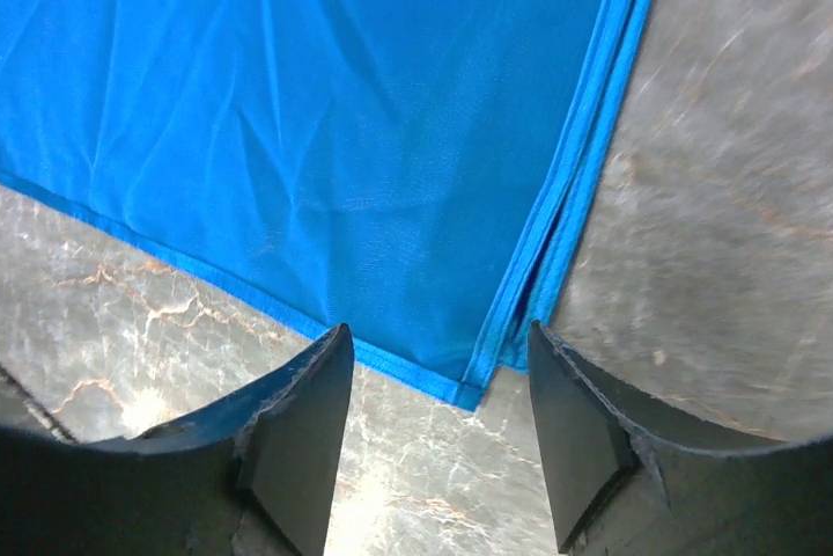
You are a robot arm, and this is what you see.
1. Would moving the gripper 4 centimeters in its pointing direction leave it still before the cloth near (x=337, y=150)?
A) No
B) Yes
B
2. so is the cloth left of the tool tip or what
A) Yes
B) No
A
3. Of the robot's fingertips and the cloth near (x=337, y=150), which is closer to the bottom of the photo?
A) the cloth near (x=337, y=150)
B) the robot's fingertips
B
